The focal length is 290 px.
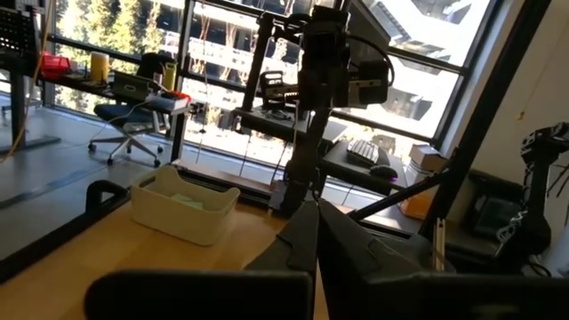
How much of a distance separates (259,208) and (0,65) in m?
2.31

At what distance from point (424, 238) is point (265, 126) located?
78.1 cm

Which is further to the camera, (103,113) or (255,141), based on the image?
(255,141)

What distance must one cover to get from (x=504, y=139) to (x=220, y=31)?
10.326 ft

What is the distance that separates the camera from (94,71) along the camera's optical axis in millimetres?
2105

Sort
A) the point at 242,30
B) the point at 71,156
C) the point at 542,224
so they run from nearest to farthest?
1. the point at 542,224
2. the point at 71,156
3. the point at 242,30

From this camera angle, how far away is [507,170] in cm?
284.1

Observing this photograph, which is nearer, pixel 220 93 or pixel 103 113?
pixel 103 113

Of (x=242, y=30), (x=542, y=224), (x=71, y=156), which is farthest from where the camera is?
(x=242, y=30)

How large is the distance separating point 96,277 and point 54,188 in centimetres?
224.7

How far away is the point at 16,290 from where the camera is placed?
381mm

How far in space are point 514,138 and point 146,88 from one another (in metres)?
3.23

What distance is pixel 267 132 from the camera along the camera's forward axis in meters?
1.24

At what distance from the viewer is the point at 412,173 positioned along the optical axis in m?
3.42

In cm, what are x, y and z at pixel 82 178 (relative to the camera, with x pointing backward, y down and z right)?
(-239.1, 12.7, -172.1)

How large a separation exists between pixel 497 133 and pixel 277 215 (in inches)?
111.67

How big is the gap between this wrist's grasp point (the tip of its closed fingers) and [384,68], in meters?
0.41

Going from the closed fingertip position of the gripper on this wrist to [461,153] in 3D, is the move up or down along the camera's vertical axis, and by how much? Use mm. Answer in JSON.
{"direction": "up", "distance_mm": 42}

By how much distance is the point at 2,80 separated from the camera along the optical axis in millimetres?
3176

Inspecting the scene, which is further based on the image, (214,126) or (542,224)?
(214,126)

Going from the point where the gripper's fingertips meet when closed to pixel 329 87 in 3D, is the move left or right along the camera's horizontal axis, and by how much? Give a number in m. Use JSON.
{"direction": "right", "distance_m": 0.059}

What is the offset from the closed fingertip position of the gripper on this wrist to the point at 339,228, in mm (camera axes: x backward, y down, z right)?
(31, -1, 4)

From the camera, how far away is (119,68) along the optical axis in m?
3.32

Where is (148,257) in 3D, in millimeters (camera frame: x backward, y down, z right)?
(-502, 166, -245)

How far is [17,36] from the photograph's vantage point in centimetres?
186.1

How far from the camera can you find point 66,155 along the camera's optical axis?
2.69 meters

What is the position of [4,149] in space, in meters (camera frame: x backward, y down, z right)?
(-2.475, -0.116, -2.454)
